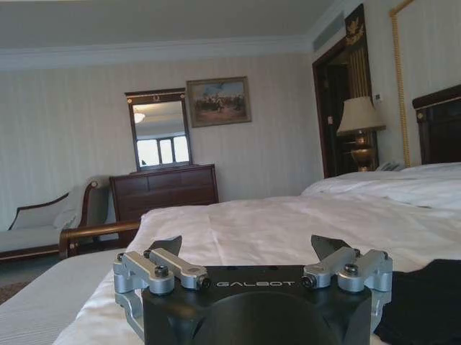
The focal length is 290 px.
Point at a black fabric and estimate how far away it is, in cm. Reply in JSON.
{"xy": [421, 315], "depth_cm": 36.5}
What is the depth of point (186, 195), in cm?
319.1
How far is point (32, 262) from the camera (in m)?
3.133
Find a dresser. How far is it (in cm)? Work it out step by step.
Location: (189, 185)
Edges: (113, 200), (215, 183)
Size in pixels = √((215 - 113)² + (200 - 183)²) = 103 px
True size ≈ 111.8 cm
Distance from the camera = focal length · true size / size in pixels = 290 · 111.8 / 103 = 314.8 cm
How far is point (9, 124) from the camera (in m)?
3.309
